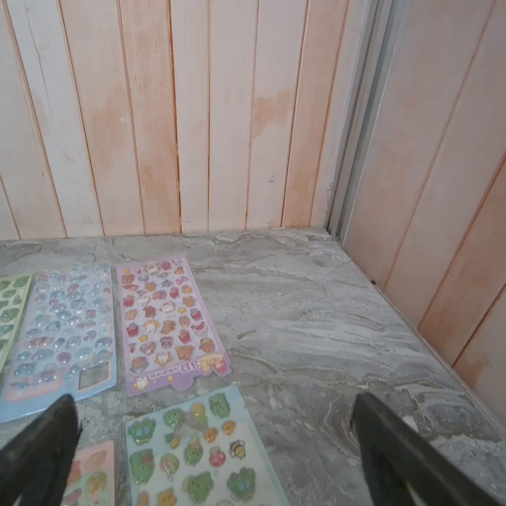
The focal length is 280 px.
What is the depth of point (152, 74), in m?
0.391
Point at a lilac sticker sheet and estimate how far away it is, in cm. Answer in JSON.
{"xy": [174, 350], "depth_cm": 28.6}
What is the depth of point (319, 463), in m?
0.205
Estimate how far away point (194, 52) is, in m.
0.384
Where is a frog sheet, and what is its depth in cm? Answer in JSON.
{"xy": [197, 452], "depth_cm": 20.9}
